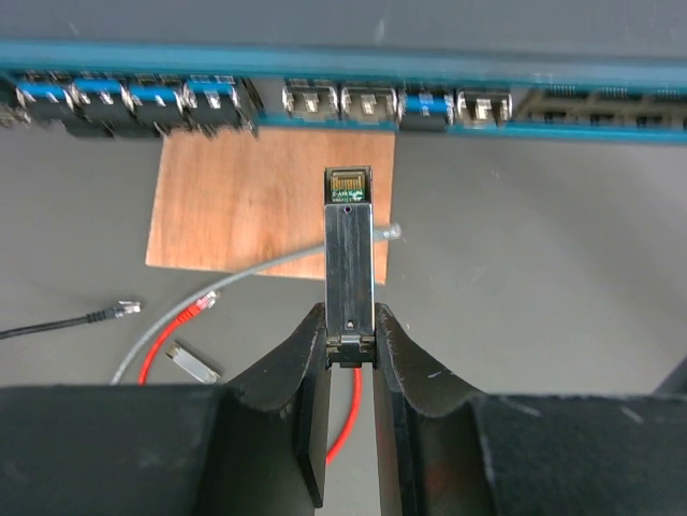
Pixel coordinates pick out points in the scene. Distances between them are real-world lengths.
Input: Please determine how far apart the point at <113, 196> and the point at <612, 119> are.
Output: 41.8 cm.
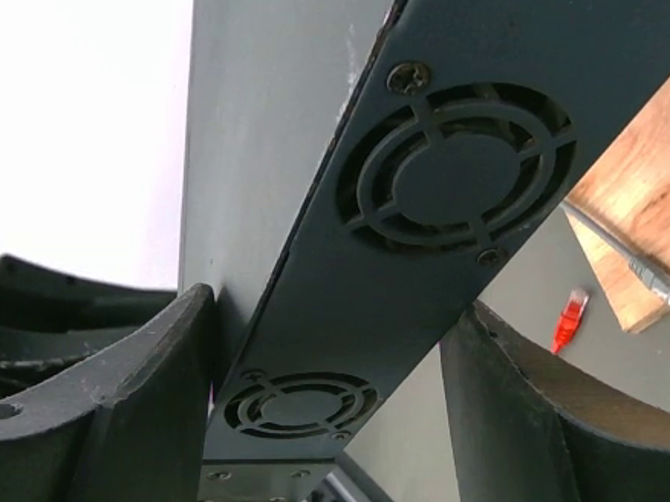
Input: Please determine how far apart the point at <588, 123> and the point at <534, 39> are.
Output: 1.9 cm.
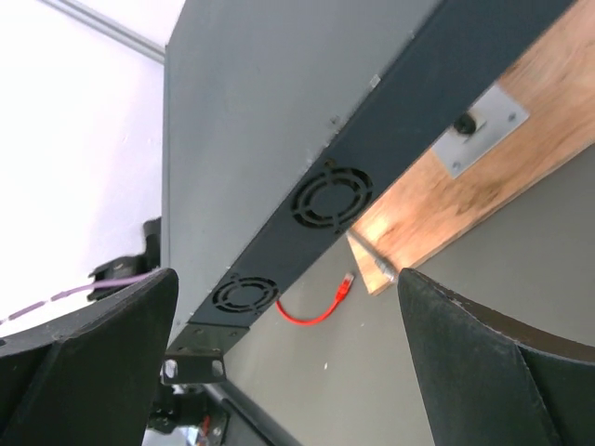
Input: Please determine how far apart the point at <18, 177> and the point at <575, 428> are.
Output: 99.6 cm.
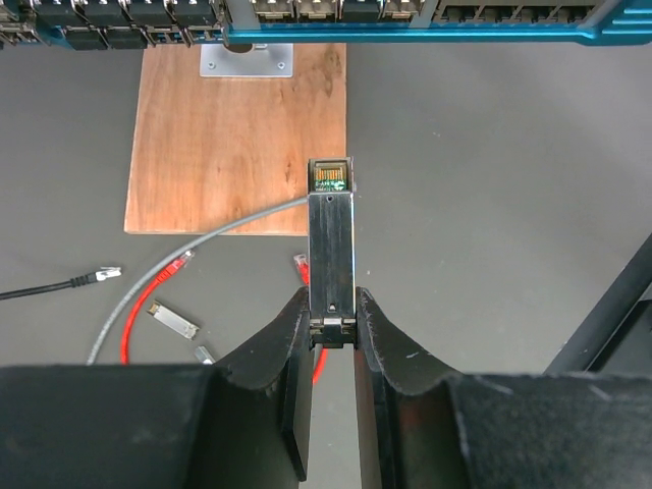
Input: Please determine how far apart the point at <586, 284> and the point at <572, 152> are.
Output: 14.5 cm.
